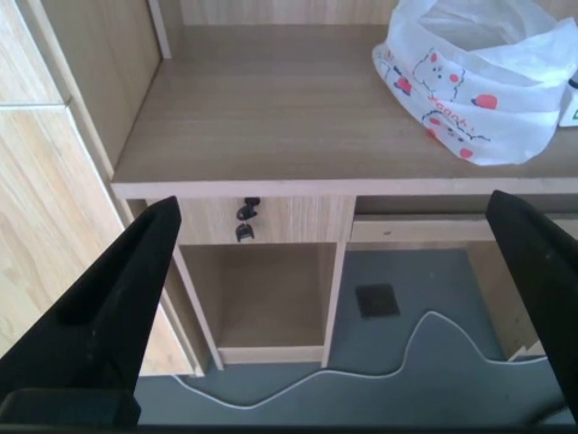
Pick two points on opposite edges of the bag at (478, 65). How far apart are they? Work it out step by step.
Physical size ~ 24.7 cm
Opposite edges: (390, 21), (561, 106)
Size in pixels = sqrt((561 - 390)**2 + (106 - 21)**2) = 191 px
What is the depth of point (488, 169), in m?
0.51
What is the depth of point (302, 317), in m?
0.95
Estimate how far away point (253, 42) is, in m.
0.70
